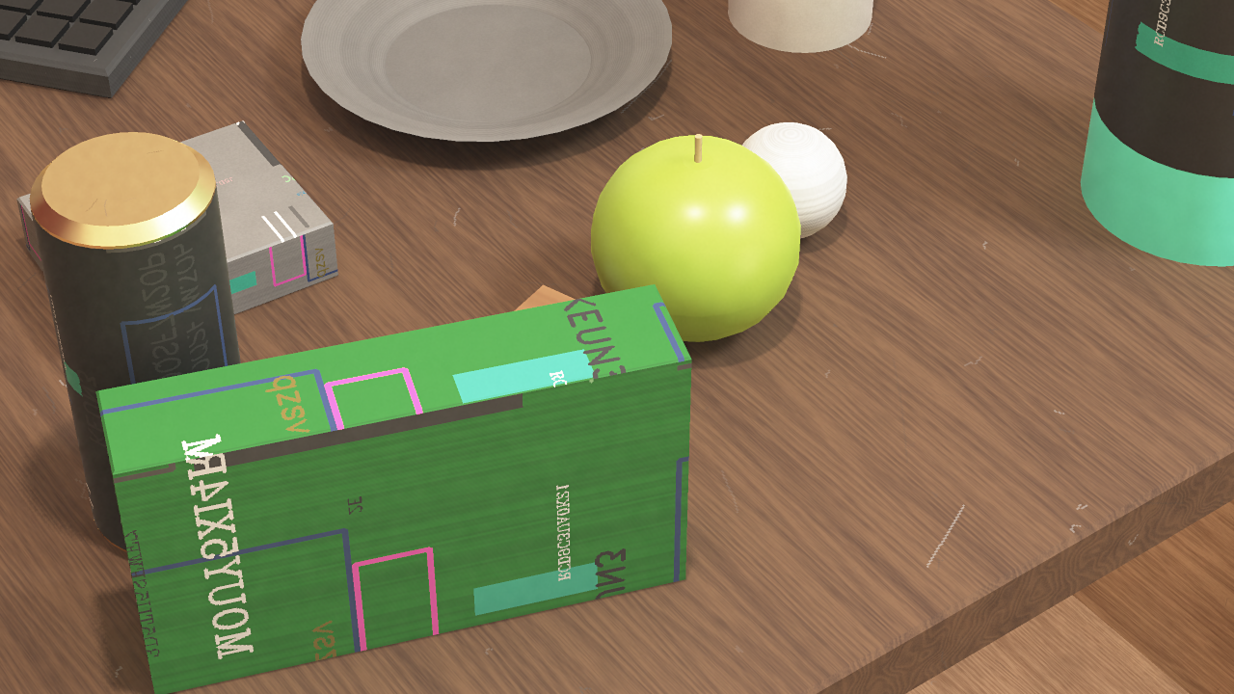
> Compared with the box at column 402, row 485, is point column 768, row 208 farther from the camera? True or false?
true
> From where this photo was taken, how far away is the can at column 130, row 279?
~26.6 inches
> Find how much deeper point column 1094, row 13 is than point column 378, row 198 in this image.
~22.5 inches
> Tell me how far it is between the can at column 130, row 279 and the plate at column 485, row 62.
~12.2 inches
> Pick the farther one: the plate at column 485, row 62 or point column 200, row 413.
the plate at column 485, row 62
> How far is the box at column 402, row 485 located from point column 378, row 198?
~9.2 inches
> Tell which is farther away: point column 915, row 418 or point column 309, row 560.
point column 915, row 418
> How far away from the viewer does point column 314, row 168 sit?
~35.9 inches
